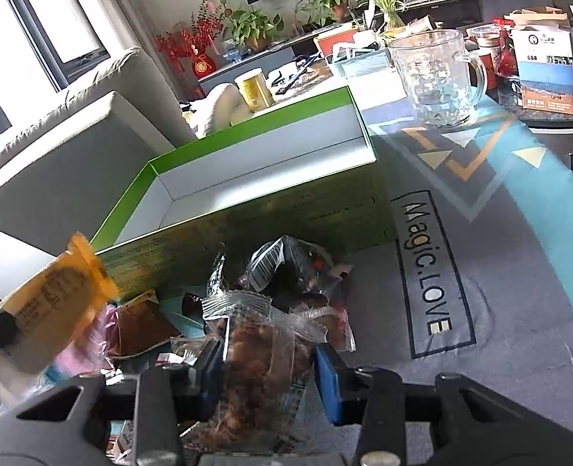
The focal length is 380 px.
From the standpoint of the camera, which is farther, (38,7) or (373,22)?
(38,7)

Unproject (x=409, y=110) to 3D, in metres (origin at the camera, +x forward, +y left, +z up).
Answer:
(0.463, -0.162, 0.162)

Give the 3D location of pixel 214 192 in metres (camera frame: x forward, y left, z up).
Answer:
(0.476, 0.091, 0.051)

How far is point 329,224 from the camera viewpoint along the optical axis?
0.906 feet

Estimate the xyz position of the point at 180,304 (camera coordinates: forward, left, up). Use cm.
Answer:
(31.7, 9.2, -6.1)

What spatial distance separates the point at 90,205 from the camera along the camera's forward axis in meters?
0.83

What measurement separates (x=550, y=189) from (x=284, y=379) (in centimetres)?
26.5

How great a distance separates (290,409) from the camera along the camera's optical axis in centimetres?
12.4

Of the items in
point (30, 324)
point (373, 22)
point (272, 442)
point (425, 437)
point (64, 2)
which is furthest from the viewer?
point (64, 2)

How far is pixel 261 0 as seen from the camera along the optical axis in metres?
2.29

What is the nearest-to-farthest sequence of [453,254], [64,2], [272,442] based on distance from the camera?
[272,442], [453,254], [64,2]

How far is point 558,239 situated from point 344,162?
0.809 feet

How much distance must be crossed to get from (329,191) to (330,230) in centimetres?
3.3

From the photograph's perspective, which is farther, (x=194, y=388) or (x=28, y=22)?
(x=28, y=22)

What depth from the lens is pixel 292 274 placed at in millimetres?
239

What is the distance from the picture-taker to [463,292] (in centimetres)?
21.8

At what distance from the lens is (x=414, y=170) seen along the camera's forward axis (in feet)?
1.14

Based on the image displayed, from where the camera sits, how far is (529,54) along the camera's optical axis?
25.00 inches

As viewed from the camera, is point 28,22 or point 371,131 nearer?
point 371,131

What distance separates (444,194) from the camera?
30.3 cm

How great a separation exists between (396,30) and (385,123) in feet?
2.72

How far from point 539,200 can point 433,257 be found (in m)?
0.10

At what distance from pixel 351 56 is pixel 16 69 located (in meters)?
1.64
